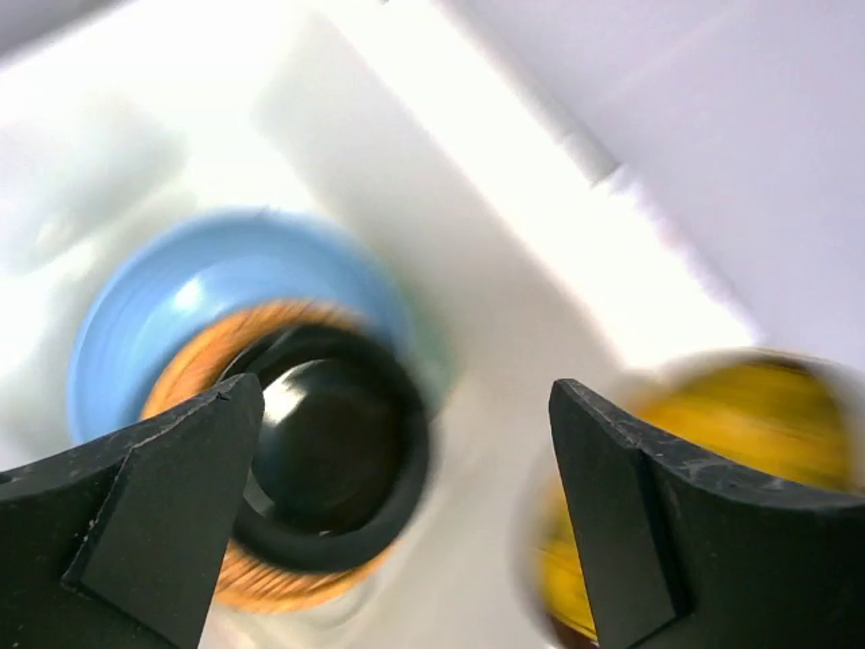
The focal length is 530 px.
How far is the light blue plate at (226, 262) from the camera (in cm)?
29.5
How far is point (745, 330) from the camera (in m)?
0.713
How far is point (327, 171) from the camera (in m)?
0.415
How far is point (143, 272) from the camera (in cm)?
27.2
